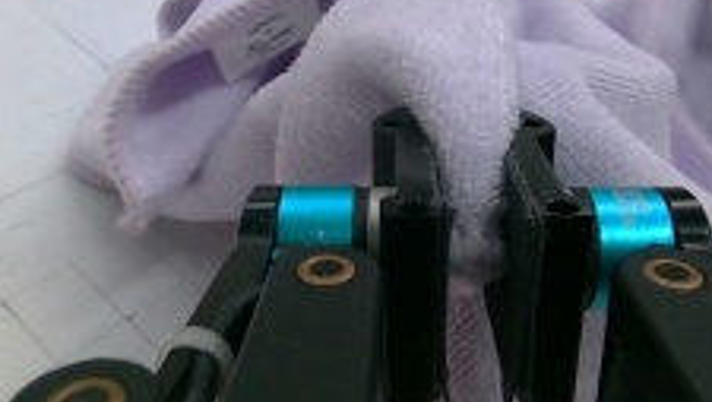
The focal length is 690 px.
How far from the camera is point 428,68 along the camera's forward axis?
0.099 m

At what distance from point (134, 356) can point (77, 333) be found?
0.050 ft

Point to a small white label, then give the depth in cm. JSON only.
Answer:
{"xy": [264, 36], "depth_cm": 17.4}

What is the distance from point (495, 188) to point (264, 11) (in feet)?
0.338

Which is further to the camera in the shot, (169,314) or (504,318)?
(169,314)

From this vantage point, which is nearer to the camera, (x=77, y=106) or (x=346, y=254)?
(x=346, y=254)

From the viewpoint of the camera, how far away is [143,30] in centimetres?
28.5

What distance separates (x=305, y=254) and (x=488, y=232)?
2.7 cm

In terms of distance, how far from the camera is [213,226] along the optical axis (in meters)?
0.214

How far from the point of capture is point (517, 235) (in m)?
0.085

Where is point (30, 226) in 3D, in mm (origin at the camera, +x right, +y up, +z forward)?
(-91, -7, 198)

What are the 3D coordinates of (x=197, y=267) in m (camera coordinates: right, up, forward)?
(-0.045, -0.019, 0.202)

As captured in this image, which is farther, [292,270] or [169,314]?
[169,314]

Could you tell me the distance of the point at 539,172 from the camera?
8.7cm

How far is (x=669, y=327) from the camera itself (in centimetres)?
6.2

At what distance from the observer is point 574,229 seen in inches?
3.02

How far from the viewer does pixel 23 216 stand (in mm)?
200

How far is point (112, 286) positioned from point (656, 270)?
0.154 metres
